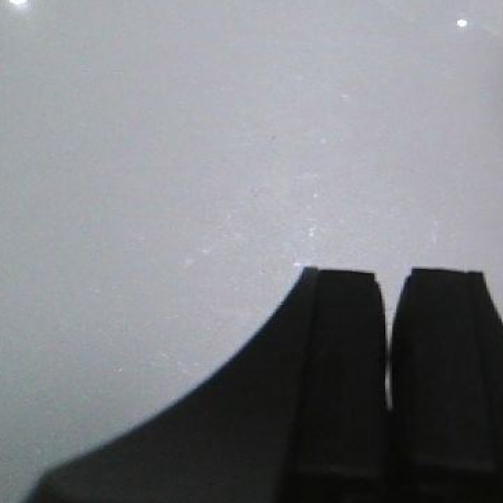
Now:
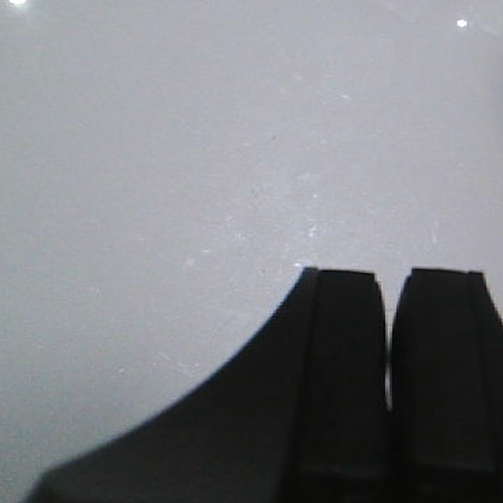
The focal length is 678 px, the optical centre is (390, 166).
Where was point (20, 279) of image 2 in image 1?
[19, 278]
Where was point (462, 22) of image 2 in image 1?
[462, 22]
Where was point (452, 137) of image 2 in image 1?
[451, 137]
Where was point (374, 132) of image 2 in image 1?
[374, 132]
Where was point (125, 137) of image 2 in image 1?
[125, 137]
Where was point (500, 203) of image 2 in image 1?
[500, 202]
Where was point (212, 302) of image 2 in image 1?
[212, 302]
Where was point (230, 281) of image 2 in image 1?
[230, 281]
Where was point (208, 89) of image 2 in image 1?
[208, 89]
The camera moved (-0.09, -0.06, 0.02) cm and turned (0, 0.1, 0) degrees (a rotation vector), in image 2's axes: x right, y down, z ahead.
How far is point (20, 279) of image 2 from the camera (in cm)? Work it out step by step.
In image 1: (19, 278)
Lens distortion: small
Corrected for the turn = (19, 278) rotated by (0, -0.1, 0) degrees = (17, 278)
Shift in x = 17 − 20 = -3 px, too small to triangulate
Depth ≈ 34.6 cm
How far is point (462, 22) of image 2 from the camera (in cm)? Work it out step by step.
In image 1: (462, 22)
Lens distortion: small
Corrected for the turn = (462, 22) rotated by (0, -0.1, 0) degrees = (461, 22)
Shift in x = 461 − 462 = -1 px, too small to triangulate
Depth ≈ 52.2 cm
